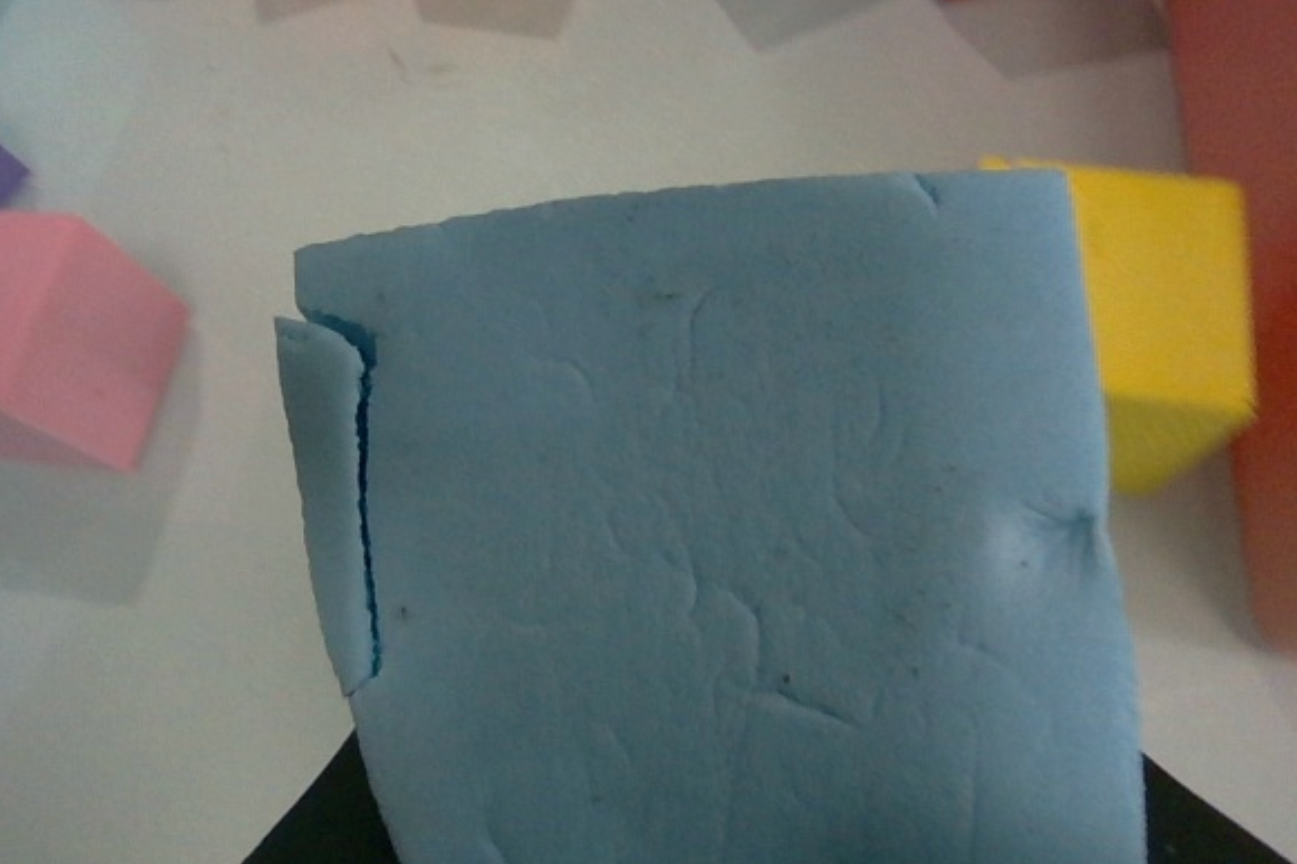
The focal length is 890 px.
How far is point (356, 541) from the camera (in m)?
0.066
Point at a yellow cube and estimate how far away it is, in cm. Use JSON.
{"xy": [1153, 324], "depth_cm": 19.9}
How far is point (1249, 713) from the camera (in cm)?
22.3
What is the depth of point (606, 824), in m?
0.061
